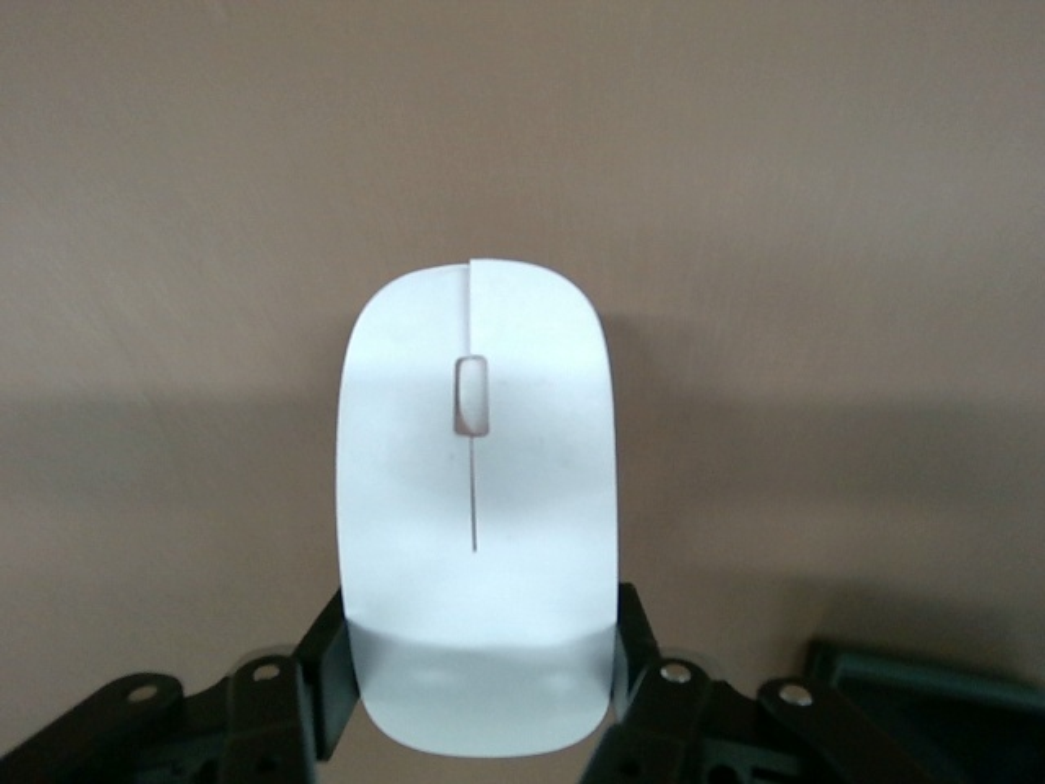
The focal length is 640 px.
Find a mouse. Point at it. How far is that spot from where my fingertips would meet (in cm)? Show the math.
Where the fingertips would meet: pixel (487, 638), depth ≈ 16.4 cm
Mouse: pixel (477, 448), depth ≈ 12.4 cm
Forward = object depth - fingertip depth = 12.4 - 16.4 = -4.0 cm
Right of the fingertips ≈ 0.1 cm
Down from the fingertips ≈ -5.3 cm
Distance = sqrt(forward^2 + right^2 + down^2) = sqrt((-4.0)^2 + 0.1^2 + (-5.3)^2) = 6.6 cm
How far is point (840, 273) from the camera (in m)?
0.187
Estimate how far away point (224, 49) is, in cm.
17.9
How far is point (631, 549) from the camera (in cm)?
18.9
